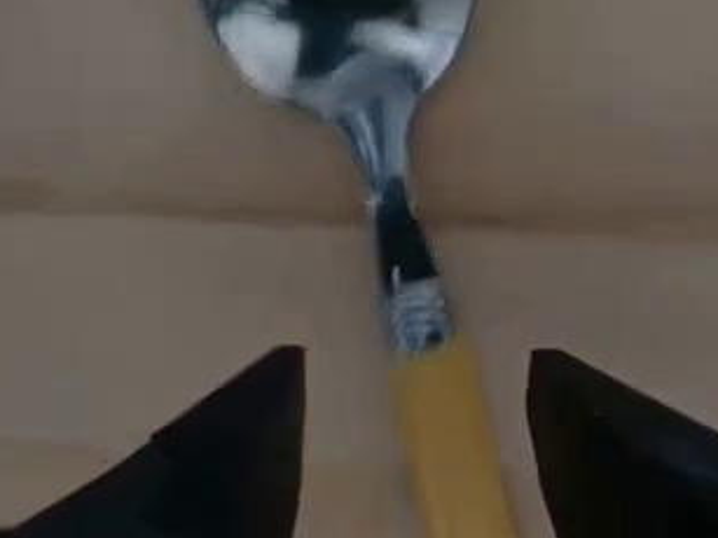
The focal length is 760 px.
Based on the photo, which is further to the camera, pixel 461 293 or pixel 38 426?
pixel 38 426

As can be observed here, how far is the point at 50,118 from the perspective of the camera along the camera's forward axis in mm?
131

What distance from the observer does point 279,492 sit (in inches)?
3.42

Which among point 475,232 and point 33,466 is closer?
point 475,232

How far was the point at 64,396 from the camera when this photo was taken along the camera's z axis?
15.4 centimetres

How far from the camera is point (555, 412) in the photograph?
0.310ft

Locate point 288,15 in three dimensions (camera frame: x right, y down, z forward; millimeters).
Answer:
(-10, -37, 111)

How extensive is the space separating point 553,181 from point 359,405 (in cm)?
5.4

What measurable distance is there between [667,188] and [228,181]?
0.240 ft

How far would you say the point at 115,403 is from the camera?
0.152m

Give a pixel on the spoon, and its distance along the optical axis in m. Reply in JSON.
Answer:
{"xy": [377, 132], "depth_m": 0.116}

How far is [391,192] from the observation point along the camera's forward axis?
0.394ft

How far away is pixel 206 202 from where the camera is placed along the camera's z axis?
5.21 inches

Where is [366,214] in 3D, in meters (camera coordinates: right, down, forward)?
(0.001, -0.009, 0.128)

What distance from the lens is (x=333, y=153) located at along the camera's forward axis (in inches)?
4.93
